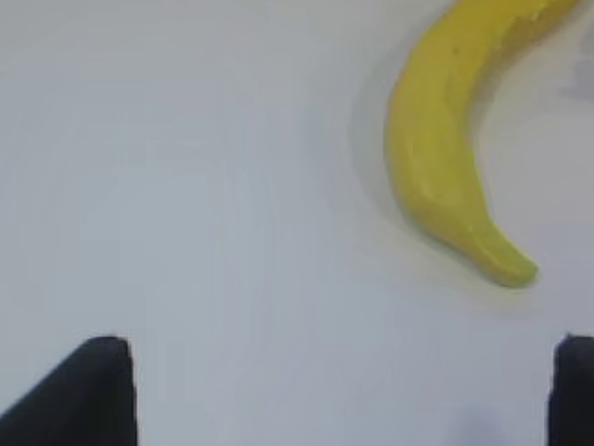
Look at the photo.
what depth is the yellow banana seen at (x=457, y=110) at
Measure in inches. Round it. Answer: Around 15 in.
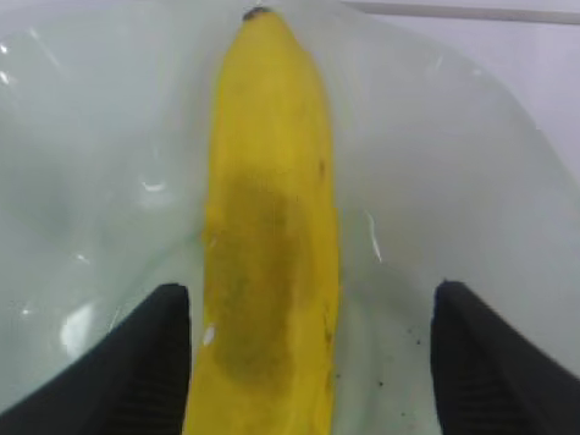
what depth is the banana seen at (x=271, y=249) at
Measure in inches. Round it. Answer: Around 6 in.
